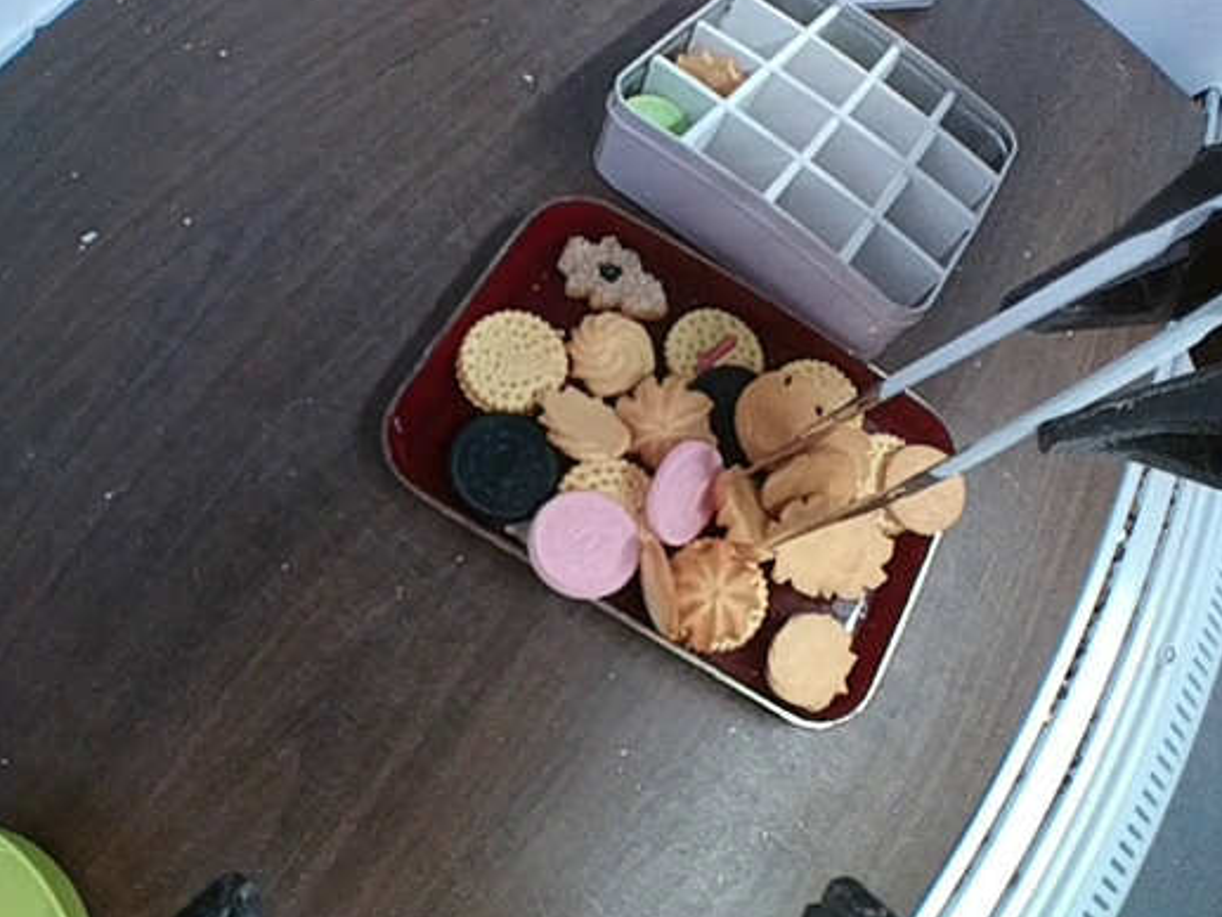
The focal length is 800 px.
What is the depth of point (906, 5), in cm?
44.7
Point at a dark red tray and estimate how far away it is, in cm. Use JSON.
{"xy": [426, 414], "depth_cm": 33.7}
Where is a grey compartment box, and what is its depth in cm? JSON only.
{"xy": [835, 183], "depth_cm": 33.8}
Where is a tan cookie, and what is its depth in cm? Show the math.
Pixel: (511, 360)
Edge pixels: (457, 361), (566, 361)
Size in the image = 566 − 457 = 109 px
Physical size ≈ 4.7 cm
Distance from the camera = focal length × physical size ÷ size in the image = 800 × 4.7 ÷ 109 = 34.5 cm
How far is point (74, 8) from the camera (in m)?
0.39
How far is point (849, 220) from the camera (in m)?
0.34
